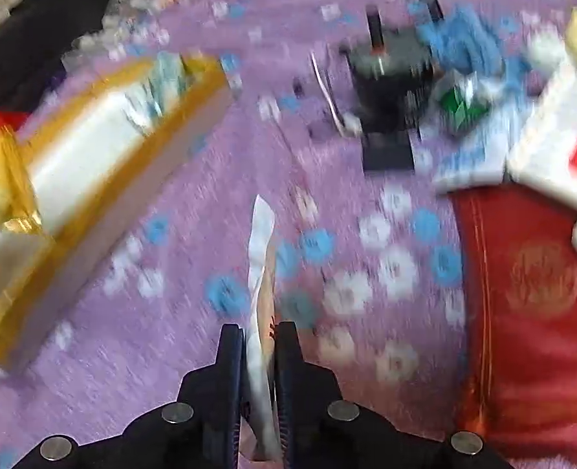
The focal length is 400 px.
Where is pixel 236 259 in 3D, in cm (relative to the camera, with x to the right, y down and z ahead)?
(-3.2, 1.6, 24.8)

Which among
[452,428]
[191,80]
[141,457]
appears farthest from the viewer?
[191,80]

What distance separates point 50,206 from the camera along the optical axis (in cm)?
33.1

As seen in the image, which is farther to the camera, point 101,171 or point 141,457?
point 101,171

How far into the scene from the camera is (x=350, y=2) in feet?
1.518

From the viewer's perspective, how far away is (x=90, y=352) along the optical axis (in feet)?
0.740

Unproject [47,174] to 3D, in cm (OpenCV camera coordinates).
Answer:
(-24.5, -6.3, 35.9)

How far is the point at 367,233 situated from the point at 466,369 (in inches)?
3.98

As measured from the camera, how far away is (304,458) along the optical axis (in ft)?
0.227

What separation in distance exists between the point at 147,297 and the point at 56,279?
66 millimetres

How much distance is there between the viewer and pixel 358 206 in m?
0.255

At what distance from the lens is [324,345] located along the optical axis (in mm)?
202

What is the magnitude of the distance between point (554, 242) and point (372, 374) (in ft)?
0.382

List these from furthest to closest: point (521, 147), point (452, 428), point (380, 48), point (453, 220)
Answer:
point (380, 48) > point (453, 220) > point (521, 147) > point (452, 428)

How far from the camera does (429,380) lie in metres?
0.178

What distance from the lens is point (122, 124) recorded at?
384 millimetres

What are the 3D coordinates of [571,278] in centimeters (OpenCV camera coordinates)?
(14.1, 2.1, 16.4)

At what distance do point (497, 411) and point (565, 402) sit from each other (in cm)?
3.4

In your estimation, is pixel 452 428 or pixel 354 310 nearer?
pixel 452 428

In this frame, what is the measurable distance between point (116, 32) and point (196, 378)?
133.0 centimetres

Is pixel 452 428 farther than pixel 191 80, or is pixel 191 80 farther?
pixel 191 80

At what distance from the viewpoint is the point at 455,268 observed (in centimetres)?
21.2

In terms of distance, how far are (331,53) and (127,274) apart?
27.6 cm
